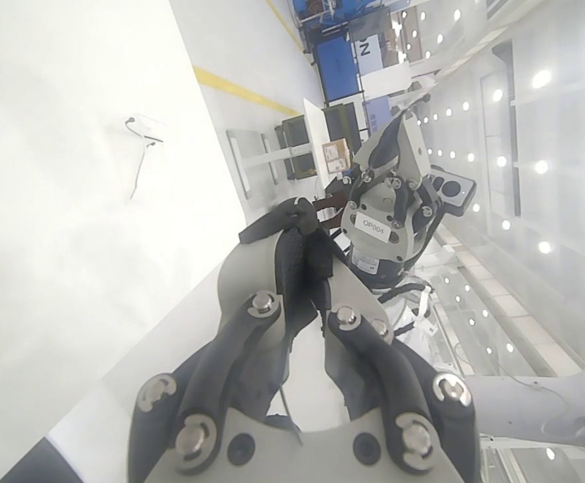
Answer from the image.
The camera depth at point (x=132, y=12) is 1.4 feet.
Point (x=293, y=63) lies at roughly 14.2 feet from the camera.
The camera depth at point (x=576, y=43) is 13.0 feet.
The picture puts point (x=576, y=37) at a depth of 12.9 feet.
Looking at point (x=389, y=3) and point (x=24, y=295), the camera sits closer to point (x=24, y=295).
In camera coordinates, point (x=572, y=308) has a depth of 14.7 feet.
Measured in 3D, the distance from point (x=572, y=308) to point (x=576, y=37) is 13.5 feet.
